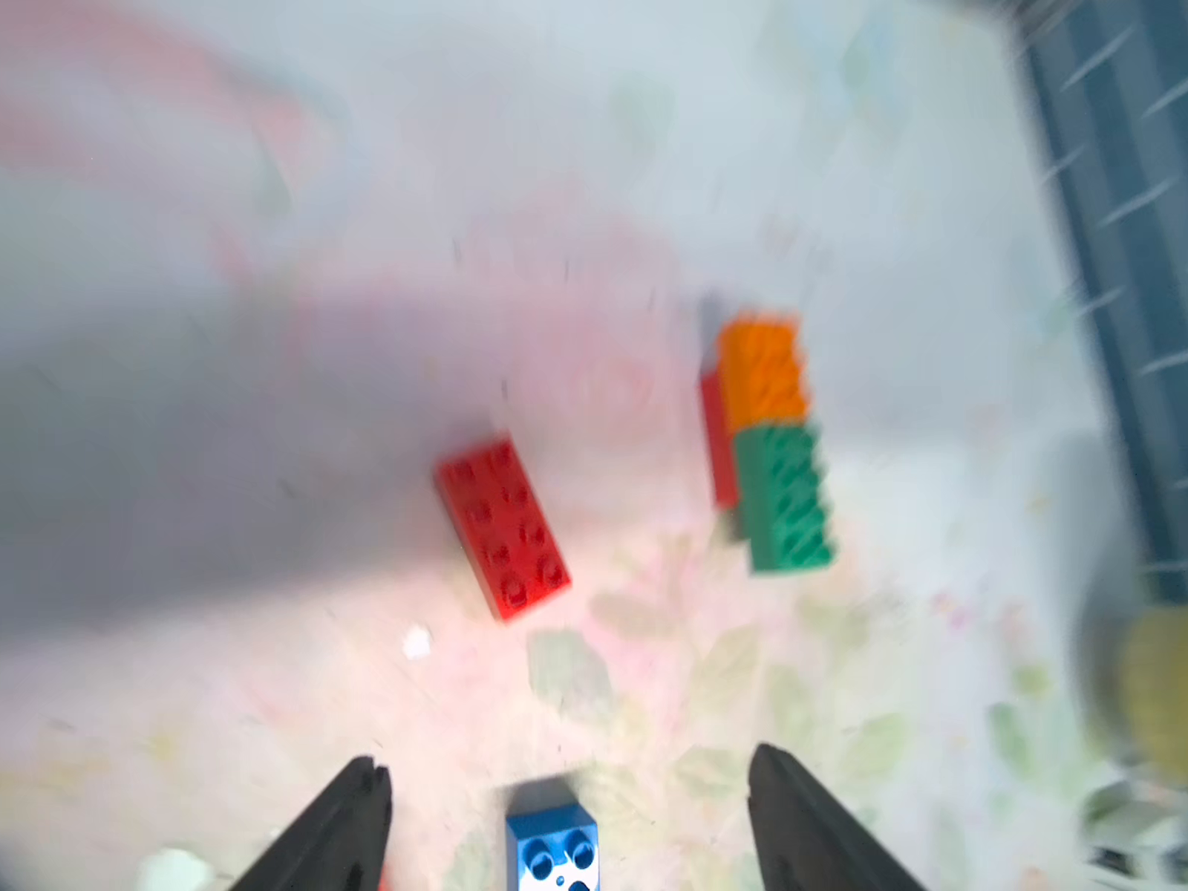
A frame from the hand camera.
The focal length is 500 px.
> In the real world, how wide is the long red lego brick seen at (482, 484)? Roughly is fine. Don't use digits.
Thirty-one millimetres
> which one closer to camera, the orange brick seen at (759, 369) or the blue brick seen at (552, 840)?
The blue brick
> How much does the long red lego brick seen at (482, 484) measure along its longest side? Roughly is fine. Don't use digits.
Fifty-eight millimetres
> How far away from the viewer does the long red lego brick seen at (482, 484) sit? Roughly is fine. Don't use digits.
One hundred eighty-six millimetres
